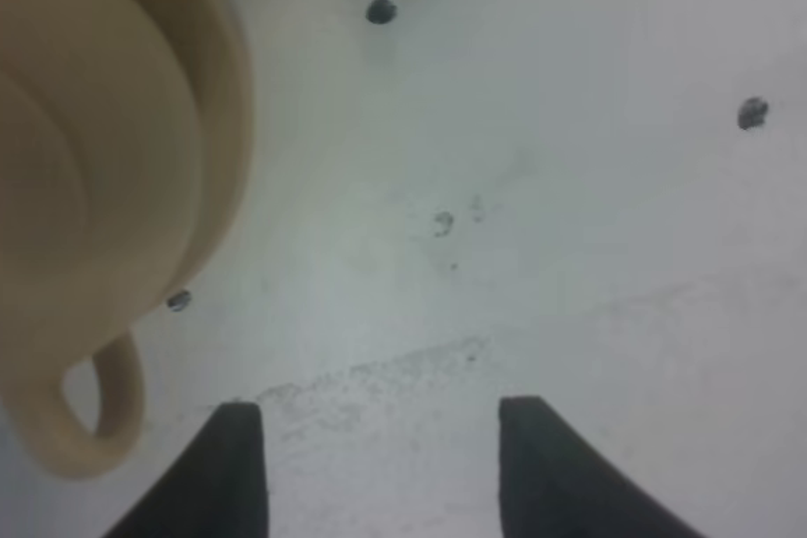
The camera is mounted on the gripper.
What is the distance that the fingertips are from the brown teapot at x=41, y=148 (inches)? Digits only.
2.8

